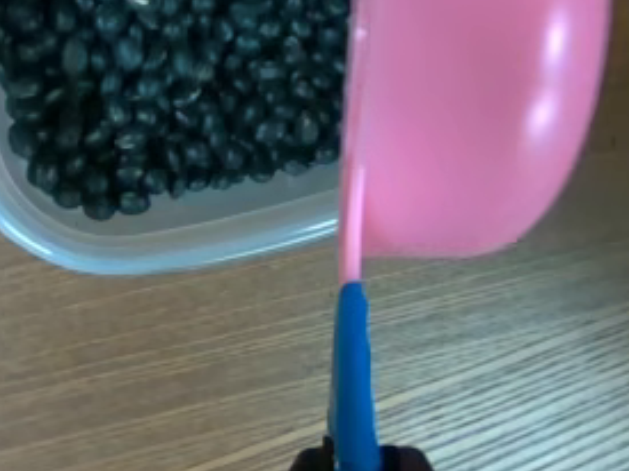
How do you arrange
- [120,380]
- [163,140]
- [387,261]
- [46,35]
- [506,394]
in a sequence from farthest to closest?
[506,394], [387,261], [120,380], [163,140], [46,35]

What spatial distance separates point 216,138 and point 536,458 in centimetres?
23.0

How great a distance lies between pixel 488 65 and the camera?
0.354 ft

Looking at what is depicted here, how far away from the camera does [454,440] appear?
1.122 feet

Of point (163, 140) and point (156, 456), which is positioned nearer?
point (163, 140)

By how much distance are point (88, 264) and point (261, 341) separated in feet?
0.368

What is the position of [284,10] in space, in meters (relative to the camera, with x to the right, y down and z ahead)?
(-0.010, -0.076, 0.250)

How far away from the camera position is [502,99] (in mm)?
109

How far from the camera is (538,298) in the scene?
13.57 inches

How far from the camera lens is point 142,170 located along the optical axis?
9.26 inches

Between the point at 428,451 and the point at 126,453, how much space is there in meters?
0.133

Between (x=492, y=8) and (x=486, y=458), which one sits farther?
(x=486, y=458)

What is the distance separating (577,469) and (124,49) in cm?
29.8

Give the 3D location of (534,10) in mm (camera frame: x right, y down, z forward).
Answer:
(33, -33, 106)

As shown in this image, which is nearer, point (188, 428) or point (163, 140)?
point (163, 140)

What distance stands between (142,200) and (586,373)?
24.2cm

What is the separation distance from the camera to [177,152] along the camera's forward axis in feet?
0.795

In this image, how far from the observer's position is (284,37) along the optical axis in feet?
0.833

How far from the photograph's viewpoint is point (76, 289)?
27.4 centimetres

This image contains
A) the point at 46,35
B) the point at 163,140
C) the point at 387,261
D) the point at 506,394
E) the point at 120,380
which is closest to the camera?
the point at 46,35

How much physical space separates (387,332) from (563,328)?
0.095 m

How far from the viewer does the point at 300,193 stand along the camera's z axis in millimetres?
251

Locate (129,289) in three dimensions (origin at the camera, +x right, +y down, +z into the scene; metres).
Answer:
(-0.068, 0.020, 0.280)
